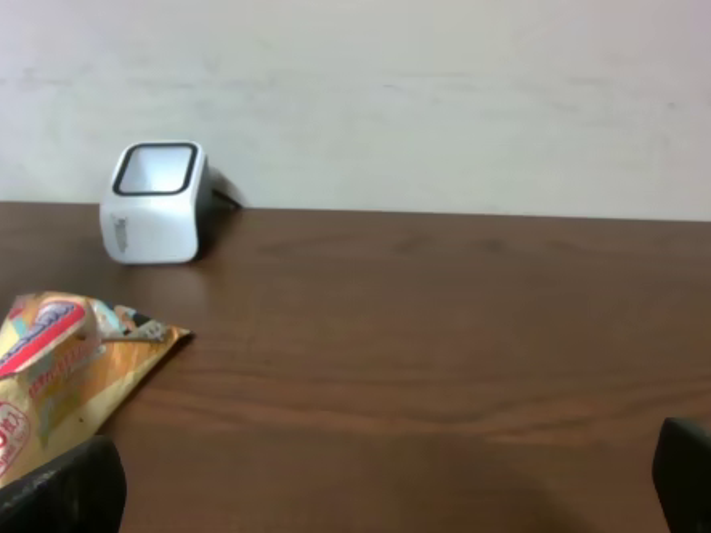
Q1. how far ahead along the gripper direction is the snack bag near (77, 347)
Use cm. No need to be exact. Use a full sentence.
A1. Along the tool axis, the snack bag near (77, 347) sits beyond the tool tip by 19 centimetres.

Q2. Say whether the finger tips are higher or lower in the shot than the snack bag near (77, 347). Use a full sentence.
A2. The finger tips are lower in the shot.

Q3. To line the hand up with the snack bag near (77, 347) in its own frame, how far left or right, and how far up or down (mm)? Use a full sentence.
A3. The sideways and vertical offset from the gripper's axis to the snack bag near (77, 347) is 180 millimetres left and 90 millimetres down.

